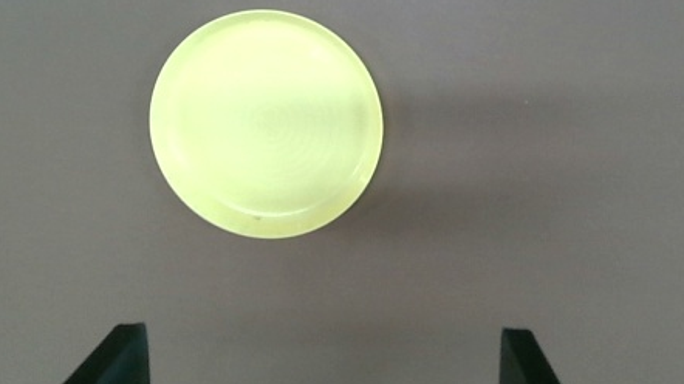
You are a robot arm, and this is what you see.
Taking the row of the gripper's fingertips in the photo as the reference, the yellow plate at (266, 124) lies above it.
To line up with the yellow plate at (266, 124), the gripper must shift left.
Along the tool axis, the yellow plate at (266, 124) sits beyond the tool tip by 334 mm.
